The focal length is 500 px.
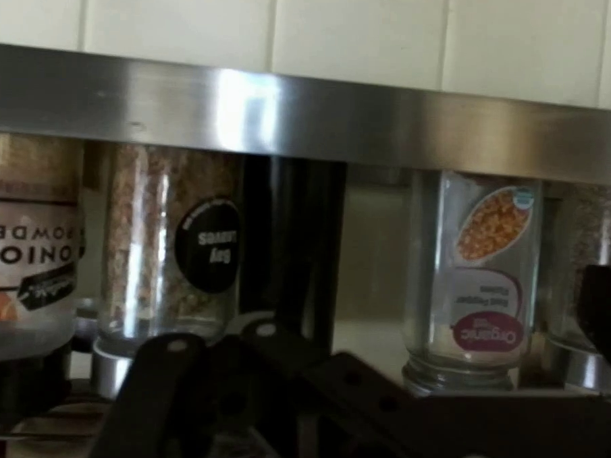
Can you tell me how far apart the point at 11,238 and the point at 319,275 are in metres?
0.094

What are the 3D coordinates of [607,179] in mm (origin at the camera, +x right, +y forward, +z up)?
(98, 154, 16)

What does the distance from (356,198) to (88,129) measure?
4.96 inches

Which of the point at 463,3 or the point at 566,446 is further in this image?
the point at 463,3

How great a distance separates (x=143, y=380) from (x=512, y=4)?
238 mm

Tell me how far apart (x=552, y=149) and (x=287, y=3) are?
0.473ft

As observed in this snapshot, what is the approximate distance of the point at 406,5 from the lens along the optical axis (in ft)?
0.773

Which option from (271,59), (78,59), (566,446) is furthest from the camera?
(271,59)

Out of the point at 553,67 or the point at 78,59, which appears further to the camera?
the point at 553,67

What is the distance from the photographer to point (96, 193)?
0.188 meters

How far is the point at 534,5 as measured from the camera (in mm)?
237

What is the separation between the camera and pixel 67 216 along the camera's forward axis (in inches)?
6.62

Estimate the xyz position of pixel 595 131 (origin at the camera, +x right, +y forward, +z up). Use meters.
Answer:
(0.094, 0.153, 0.032)

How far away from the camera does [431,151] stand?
0.152 metres

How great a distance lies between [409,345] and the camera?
0.622 feet

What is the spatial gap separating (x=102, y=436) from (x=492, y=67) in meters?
0.227

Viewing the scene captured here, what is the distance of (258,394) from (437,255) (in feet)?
0.284

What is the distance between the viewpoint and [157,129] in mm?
149

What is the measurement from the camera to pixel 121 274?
6.15 inches

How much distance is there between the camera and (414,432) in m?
0.075

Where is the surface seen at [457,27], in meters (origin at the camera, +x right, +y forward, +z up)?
(0.074, 0.236, 0.099)

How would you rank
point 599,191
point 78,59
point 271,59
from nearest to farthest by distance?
1. point 78,59
2. point 599,191
3. point 271,59

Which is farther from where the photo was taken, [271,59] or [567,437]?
[271,59]
